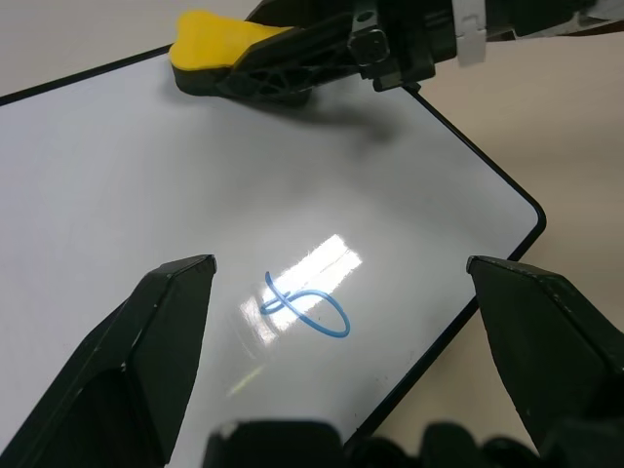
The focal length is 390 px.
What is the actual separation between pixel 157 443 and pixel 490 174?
0.593ft

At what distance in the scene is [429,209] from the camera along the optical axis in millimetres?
174

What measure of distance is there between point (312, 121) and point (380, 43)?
0.197ft

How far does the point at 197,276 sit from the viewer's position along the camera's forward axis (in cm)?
9.0

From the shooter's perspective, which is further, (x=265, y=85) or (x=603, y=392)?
(x=265, y=85)

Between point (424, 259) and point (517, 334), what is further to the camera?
point (424, 259)

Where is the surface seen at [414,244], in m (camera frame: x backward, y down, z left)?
(-0.164, 0.003, -0.044)

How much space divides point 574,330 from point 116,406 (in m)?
0.077

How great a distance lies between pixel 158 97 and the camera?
17.9 cm

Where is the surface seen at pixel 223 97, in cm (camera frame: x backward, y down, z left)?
(-18.4, -6.7, 4.2)

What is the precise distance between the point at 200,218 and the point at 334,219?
0.055 metres

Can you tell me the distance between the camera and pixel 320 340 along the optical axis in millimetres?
138

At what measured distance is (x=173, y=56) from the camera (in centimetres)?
16.1

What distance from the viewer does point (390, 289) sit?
15.2 centimetres

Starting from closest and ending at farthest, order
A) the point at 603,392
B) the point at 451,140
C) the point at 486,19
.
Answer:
the point at 603,392
the point at 486,19
the point at 451,140

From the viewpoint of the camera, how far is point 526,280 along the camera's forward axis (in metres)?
0.079

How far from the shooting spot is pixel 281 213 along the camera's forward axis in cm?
16.2

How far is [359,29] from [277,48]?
3.9 centimetres

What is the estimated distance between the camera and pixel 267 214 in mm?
160

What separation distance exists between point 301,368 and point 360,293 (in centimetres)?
3.6

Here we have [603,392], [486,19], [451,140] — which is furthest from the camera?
[451,140]

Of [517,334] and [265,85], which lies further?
[265,85]

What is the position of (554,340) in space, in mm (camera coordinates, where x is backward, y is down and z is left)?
(-70, 19, -44)
